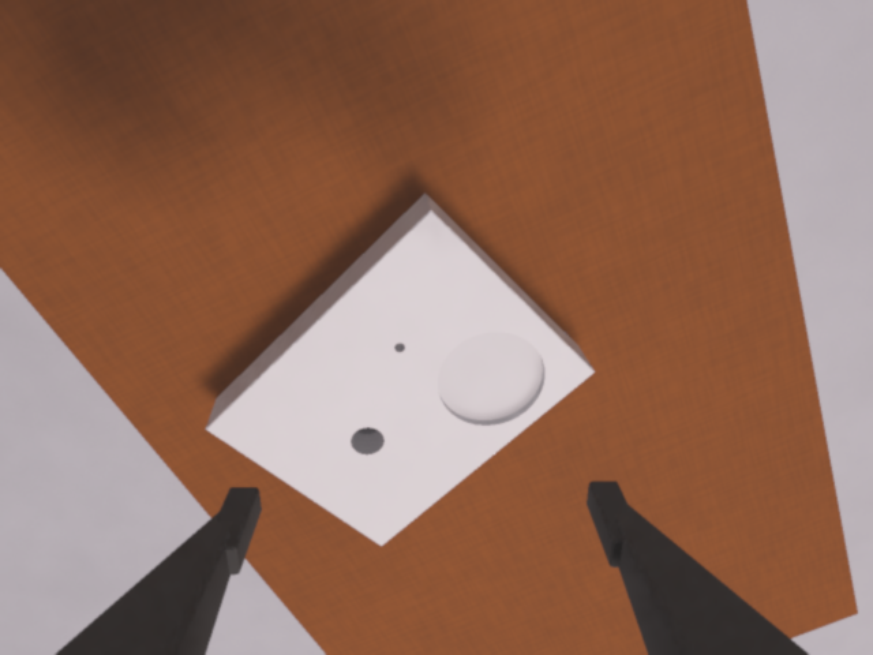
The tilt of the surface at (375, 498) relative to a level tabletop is 0 degrees.
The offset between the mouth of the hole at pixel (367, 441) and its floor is 0.6 inches.
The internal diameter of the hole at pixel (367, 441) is 0.6 inches.
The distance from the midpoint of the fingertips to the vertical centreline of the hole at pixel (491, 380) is 1.9 inches.
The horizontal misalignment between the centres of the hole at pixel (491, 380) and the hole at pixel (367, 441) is 2.3 inches.
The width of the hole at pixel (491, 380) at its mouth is 1.7 inches.
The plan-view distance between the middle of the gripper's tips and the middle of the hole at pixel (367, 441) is 2.3 inches.
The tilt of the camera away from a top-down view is 27 degrees.
